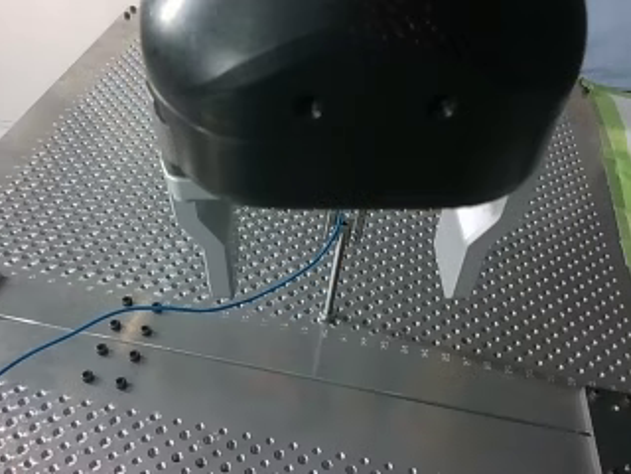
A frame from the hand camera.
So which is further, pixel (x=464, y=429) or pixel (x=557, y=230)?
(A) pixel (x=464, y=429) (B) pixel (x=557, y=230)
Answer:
(B)
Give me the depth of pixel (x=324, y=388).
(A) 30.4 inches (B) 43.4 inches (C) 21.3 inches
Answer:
(C)
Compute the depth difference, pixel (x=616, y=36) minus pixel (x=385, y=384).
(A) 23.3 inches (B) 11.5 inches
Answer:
(A)
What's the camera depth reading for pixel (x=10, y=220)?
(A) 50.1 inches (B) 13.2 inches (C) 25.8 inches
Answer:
(C)
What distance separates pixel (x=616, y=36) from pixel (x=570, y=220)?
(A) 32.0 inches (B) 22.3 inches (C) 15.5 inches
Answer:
(B)
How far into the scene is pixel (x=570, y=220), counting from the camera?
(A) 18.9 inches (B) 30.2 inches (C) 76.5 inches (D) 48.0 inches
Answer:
(B)
